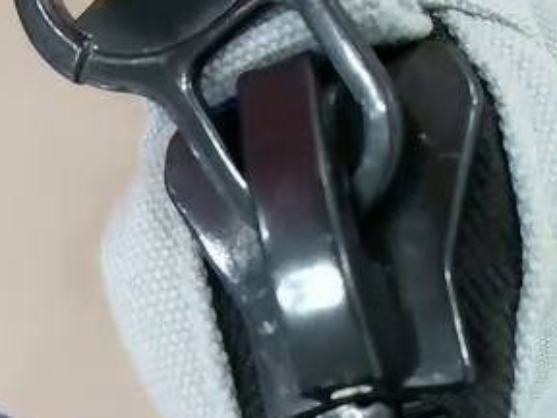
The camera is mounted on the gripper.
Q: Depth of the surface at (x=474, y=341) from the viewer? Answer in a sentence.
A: The surface at (x=474, y=341) is at a depth of 3 in.
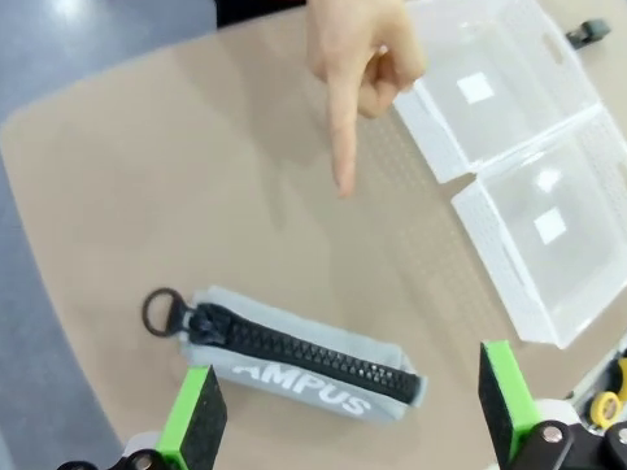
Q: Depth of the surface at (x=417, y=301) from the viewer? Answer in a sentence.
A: The surface at (x=417, y=301) is at a depth of 20 in.
